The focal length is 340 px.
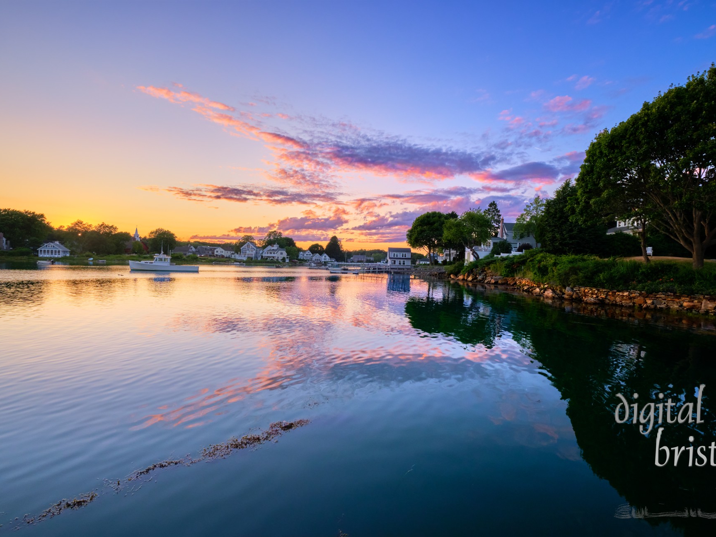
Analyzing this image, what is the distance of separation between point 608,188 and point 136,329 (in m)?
33.6

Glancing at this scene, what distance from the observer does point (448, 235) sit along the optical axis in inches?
3045

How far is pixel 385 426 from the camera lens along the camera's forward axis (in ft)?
24.1

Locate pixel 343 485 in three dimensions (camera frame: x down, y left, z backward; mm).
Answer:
(3323, 214, -5248)

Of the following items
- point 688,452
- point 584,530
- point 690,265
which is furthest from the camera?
point 690,265

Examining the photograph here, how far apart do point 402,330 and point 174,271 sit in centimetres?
6546

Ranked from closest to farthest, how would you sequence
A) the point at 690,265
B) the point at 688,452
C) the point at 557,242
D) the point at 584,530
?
1. the point at 584,530
2. the point at 688,452
3. the point at 690,265
4. the point at 557,242

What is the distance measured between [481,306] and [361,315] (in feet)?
37.2

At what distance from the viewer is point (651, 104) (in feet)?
77.9

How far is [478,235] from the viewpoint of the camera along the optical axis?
73492mm

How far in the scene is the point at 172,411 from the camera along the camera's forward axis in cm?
767

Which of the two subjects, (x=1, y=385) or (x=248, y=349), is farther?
(x=248, y=349)

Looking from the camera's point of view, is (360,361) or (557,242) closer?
(360,361)

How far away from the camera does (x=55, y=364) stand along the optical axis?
35.9ft

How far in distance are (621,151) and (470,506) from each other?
1188 inches

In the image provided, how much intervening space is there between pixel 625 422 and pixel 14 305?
103 feet

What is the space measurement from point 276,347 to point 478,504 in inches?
400

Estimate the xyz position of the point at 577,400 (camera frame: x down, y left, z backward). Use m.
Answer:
(3.47, -5.78, -8.90)

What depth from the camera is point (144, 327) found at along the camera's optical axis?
16888 millimetres

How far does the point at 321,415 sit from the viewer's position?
304 inches

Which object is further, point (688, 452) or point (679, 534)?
point (688, 452)

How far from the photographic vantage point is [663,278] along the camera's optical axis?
26.4 m

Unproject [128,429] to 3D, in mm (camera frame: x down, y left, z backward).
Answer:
(3187, 4537, -6872)
